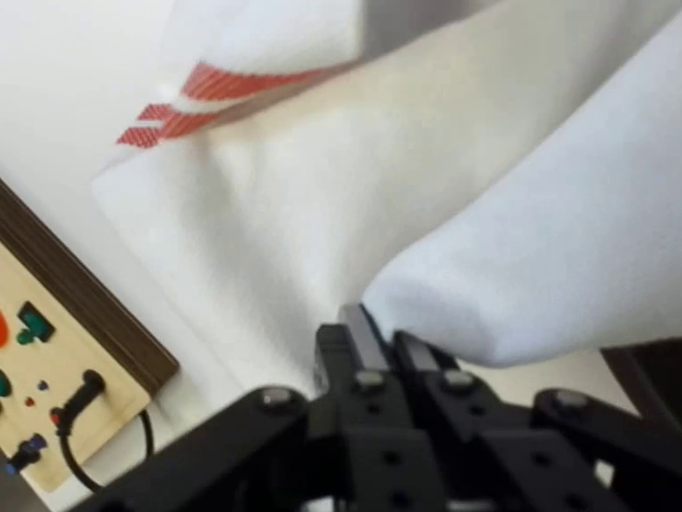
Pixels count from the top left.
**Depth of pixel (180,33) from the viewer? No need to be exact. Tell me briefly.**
The distance between the lens and pixel (180,33) is 25 cm.

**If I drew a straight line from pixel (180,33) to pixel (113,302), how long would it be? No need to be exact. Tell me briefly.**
Going straight from pixel (180,33) to pixel (113,302) covers 15 cm.

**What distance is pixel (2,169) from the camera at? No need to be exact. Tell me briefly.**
The range from the camera to pixel (2,169) is 32 cm.

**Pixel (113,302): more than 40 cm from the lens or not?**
No

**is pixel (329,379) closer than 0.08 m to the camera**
No

